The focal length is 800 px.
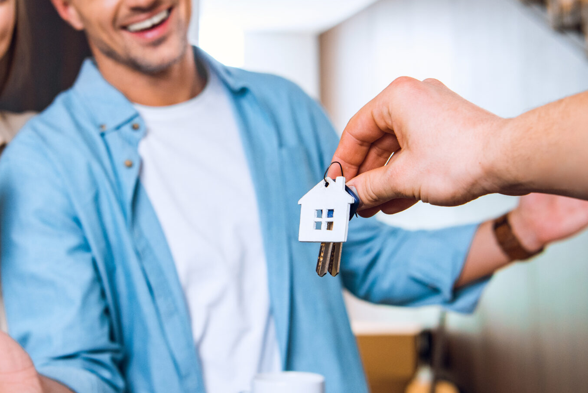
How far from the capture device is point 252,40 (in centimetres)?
749

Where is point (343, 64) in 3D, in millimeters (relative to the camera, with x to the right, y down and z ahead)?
(420, -1135, 6932)

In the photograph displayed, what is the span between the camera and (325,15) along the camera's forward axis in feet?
22.4

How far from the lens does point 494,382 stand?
4.72 metres

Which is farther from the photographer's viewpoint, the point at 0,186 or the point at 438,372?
the point at 438,372

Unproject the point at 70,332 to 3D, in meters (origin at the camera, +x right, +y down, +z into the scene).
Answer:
(-0.29, 0.18, 1.04)

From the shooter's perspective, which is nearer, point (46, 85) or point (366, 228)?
point (366, 228)

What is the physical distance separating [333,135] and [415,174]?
0.90 metres

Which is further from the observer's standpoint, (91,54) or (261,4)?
(261,4)

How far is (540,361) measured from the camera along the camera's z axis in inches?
167

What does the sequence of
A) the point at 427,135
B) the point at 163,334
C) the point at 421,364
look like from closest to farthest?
the point at 427,135 < the point at 163,334 < the point at 421,364

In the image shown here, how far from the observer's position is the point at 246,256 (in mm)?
1336

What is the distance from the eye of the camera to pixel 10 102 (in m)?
1.94

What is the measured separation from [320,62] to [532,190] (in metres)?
7.10

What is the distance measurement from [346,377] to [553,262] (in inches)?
119

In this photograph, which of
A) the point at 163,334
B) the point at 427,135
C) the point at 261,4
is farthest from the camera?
the point at 261,4

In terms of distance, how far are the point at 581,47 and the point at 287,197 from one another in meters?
2.88

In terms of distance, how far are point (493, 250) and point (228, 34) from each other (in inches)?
255

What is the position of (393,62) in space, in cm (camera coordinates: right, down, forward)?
(72, -99, 595)

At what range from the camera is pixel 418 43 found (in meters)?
5.57

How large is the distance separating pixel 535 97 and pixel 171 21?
10.3 ft

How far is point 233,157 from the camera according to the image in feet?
4.63

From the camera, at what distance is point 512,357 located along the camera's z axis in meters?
4.53
